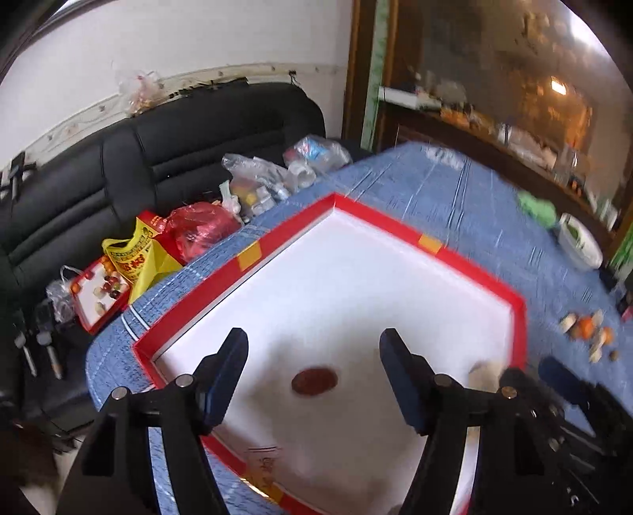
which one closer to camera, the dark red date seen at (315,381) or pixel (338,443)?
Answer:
Pixel (338,443)
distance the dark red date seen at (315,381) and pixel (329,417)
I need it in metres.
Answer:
About 0.026 m
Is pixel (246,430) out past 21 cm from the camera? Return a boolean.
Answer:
False
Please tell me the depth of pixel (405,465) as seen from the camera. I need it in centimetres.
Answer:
About 10.8 cm
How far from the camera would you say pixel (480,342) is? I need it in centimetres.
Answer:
About 17.4 cm
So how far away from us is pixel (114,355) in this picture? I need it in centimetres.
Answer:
About 13.2 cm
